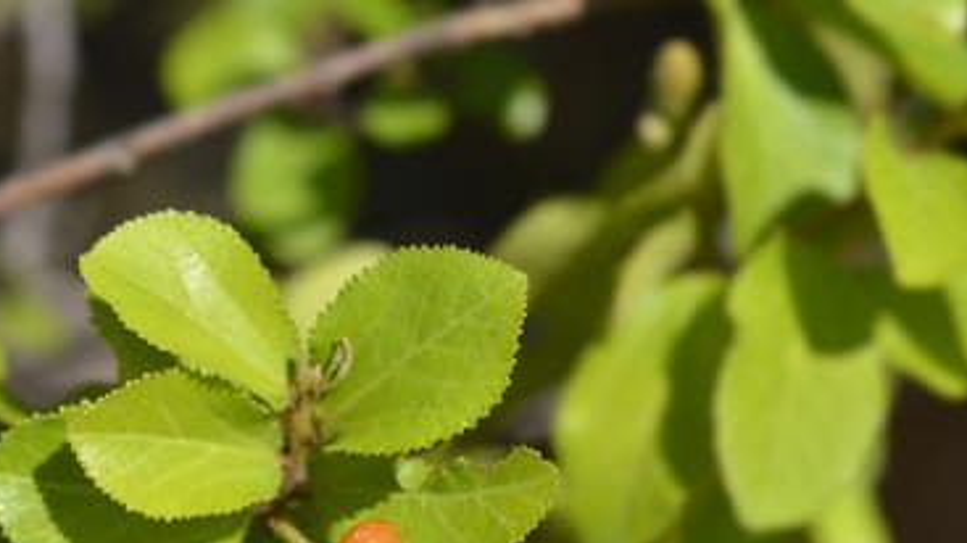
The distance from the camera to the green leaf located at (797,386) exceeds that to the surface at (270,459) by 50mm.
From where the picture was taken, the surface at (939,188) is about 280mm away.
The green leaf located at (797,386) and the surface at (689,322) are 18mm apart.
From the viewpoint of this photo, the surface at (689,322) is 299mm away.
The depth at the surface at (844,404) is 287mm.
Straight-line distance, the surface at (844,404) to the surface at (270,459): 78mm.
